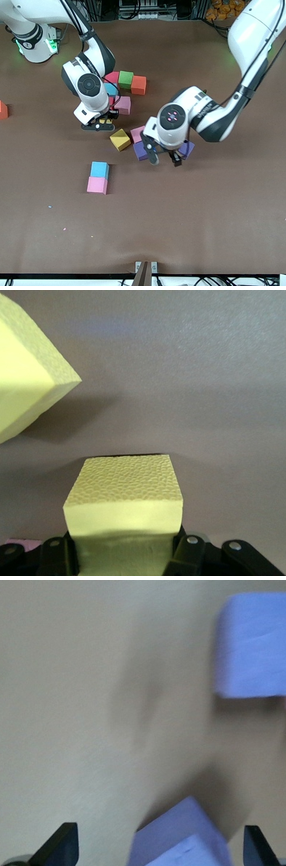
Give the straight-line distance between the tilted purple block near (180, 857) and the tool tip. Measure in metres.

about 0.035m

